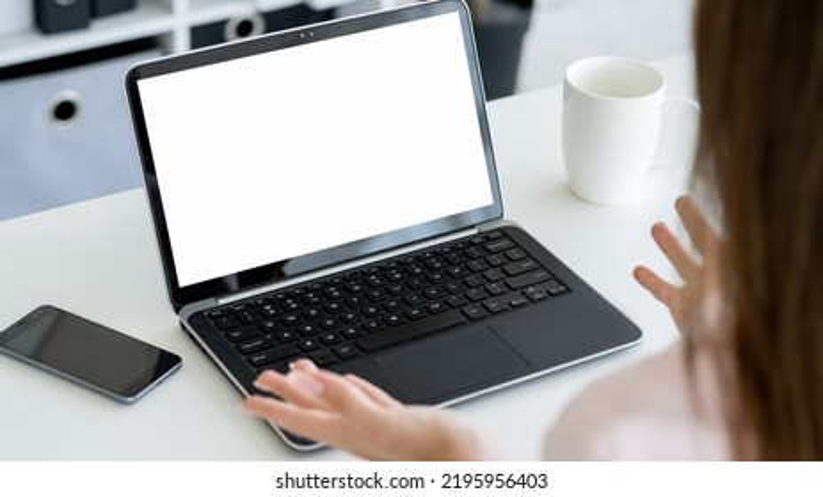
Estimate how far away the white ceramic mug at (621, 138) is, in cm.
190.3
